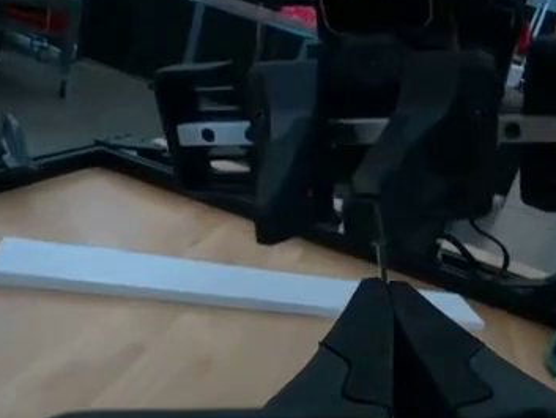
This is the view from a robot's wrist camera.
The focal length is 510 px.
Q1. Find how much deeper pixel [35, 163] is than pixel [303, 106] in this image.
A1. Approximately 31.6 centimetres.

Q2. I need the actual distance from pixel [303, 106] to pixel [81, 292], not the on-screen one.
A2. Approximately 24.3 centimetres.

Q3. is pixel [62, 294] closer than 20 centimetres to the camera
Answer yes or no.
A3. No.

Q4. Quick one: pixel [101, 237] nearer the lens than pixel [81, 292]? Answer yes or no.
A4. No.

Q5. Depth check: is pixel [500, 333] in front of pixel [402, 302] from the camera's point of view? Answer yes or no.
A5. No.

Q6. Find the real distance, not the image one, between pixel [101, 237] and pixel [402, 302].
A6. Approximately 38.8 centimetres.

